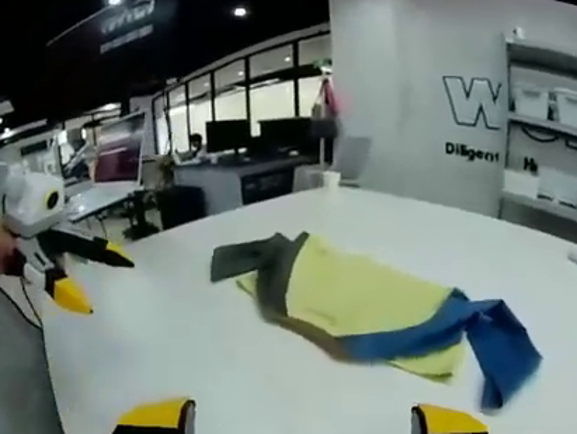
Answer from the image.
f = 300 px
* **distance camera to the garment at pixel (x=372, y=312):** 395 mm
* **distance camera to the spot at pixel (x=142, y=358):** 318 mm
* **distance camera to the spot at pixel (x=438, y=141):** 2423 mm
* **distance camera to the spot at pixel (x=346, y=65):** 2667 mm
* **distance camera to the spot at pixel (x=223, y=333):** 370 mm
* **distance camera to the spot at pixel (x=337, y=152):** 2794 mm
